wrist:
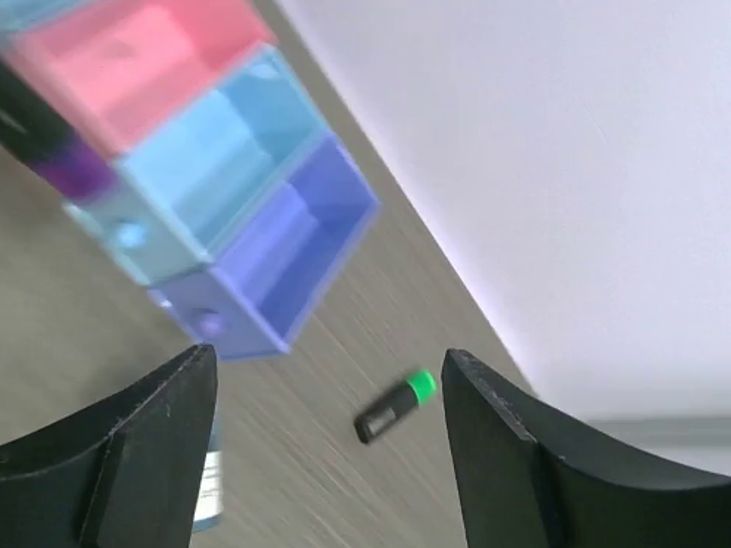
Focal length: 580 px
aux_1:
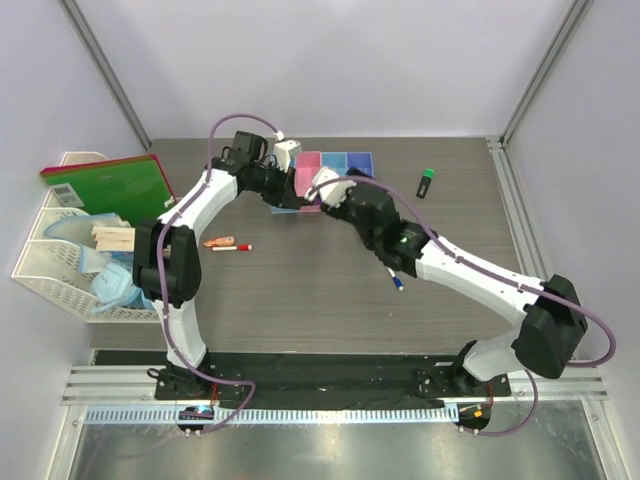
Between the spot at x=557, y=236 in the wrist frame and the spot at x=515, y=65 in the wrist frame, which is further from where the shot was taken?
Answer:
the spot at x=557, y=236 in the wrist frame
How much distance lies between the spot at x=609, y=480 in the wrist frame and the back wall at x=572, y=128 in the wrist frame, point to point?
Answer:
~50.8 centimetres
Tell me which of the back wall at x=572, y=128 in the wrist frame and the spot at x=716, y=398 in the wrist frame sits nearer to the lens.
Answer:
the back wall at x=572, y=128 in the wrist frame
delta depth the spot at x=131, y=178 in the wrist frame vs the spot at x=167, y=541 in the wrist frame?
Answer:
~20.5 centimetres
